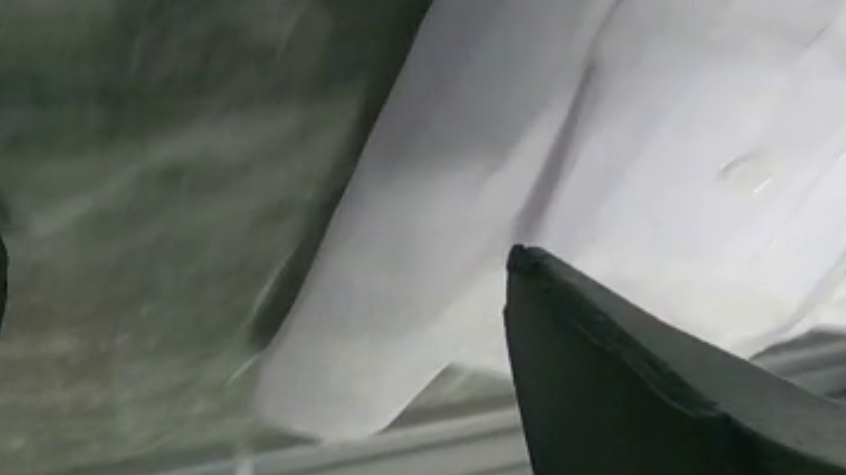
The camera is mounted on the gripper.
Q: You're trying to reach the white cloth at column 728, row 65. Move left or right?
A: That's right.
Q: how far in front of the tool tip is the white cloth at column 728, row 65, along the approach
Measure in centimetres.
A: 5 cm more.
